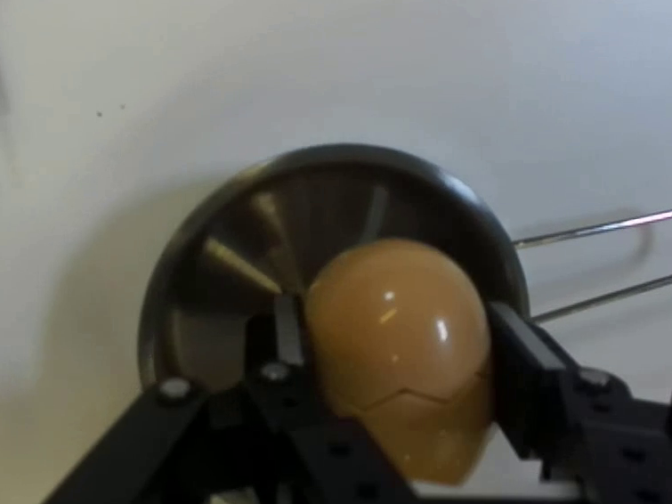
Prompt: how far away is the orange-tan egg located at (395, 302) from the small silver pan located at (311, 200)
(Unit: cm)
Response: 4.4 centimetres

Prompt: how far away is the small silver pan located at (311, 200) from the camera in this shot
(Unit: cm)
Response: 17.7 centimetres

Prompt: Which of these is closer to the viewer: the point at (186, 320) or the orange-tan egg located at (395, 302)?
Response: the orange-tan egg located at (395, 302)

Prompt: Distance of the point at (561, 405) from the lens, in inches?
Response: 4.9 inches

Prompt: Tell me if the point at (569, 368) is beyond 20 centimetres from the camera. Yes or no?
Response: no

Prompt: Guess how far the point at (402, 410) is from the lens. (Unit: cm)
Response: 14.4 centimetres

